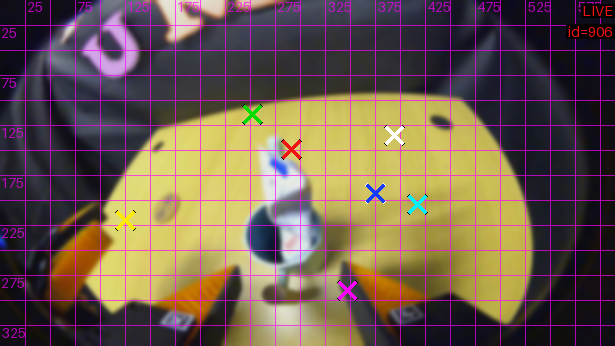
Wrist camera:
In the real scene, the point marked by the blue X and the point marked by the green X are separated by forty-three centimetres, point to point.
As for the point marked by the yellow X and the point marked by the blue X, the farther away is the point marked by the yellow X.
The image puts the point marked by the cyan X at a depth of twenty-seven centimetres.
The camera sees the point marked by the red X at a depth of forty-one centimetres.
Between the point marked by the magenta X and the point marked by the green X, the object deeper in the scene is the point marked by the green X.
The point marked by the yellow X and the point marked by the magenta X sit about sixty centimetres from each other.
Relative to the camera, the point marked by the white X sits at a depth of thirty-eight centimetres.
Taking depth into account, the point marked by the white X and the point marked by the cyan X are eighteen centimetres apart.
